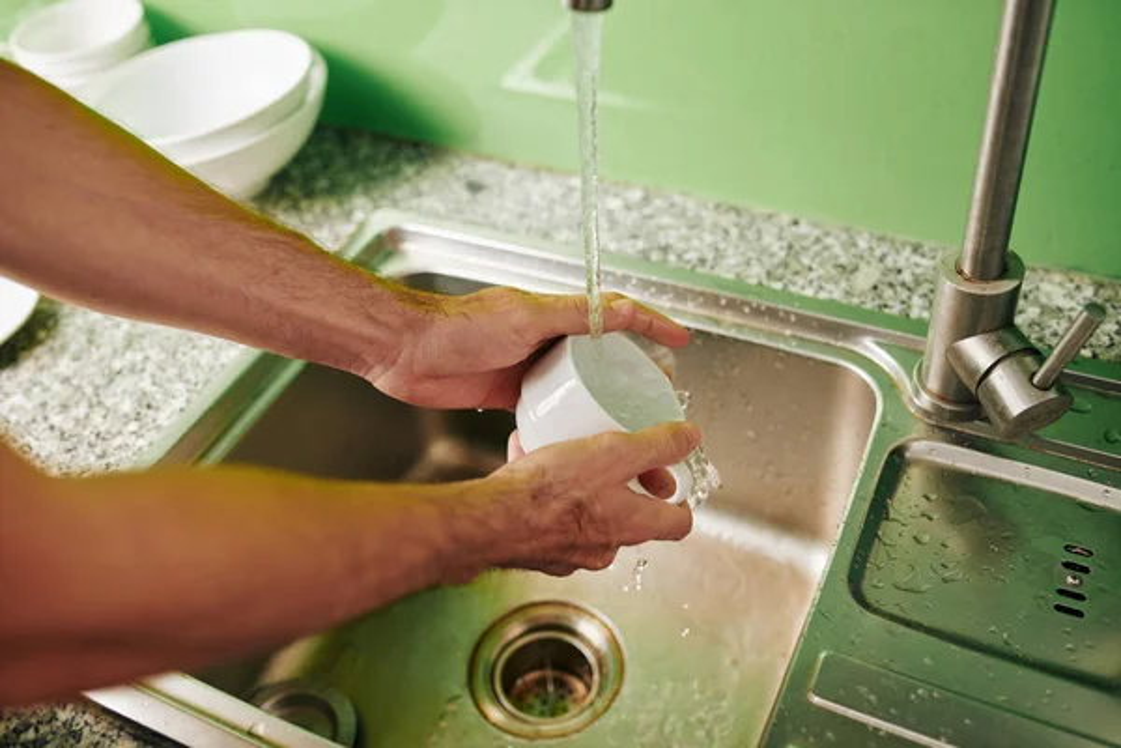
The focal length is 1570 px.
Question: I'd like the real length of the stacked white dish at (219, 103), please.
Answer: I make the stacked white dish at (219, 103) about 7.6 inches.

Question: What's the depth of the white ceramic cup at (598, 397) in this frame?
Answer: I'd say 36.6 inches.

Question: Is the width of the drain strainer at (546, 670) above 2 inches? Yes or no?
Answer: Yes

